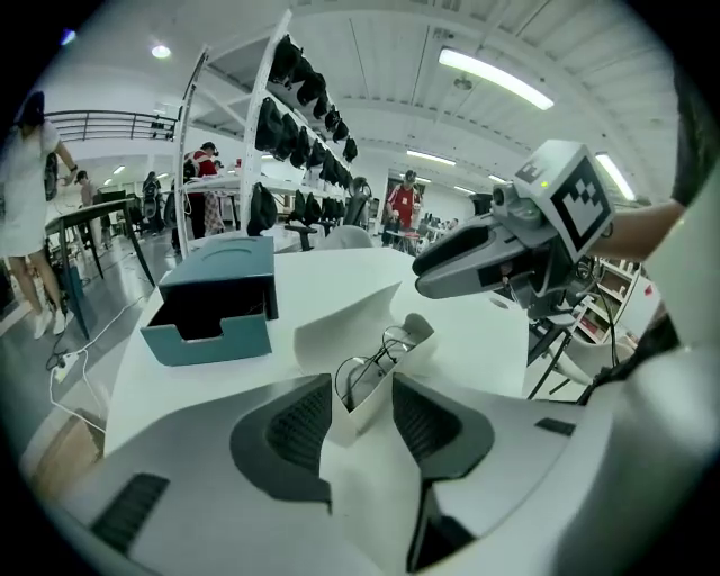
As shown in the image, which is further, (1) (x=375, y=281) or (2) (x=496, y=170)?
(2) (x=496, y=170)

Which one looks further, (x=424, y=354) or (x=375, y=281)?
(x=375, y=281)

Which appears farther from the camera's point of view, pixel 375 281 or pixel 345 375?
pixel 375 281

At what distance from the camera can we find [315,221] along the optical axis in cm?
129.4

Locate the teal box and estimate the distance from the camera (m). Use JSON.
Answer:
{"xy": [213, 295], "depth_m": 0.166}

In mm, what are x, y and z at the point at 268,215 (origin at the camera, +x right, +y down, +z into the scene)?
(-454, -362, 717)

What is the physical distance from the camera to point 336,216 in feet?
5.972

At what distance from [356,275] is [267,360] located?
0.981 ft

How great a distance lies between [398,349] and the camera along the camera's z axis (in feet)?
0.690

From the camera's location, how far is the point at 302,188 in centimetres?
106.5

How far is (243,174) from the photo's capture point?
56.3 centimetres

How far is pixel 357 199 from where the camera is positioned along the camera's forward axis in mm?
1092

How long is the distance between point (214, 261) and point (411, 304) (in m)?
0.351

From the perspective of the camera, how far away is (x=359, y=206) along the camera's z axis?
1140 mm

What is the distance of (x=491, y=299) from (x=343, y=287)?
0.416 m

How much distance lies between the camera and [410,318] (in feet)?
0.799

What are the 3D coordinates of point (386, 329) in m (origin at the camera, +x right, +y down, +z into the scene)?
(0.034, 0.056, 0.243)

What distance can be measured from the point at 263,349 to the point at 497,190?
11.50 inches
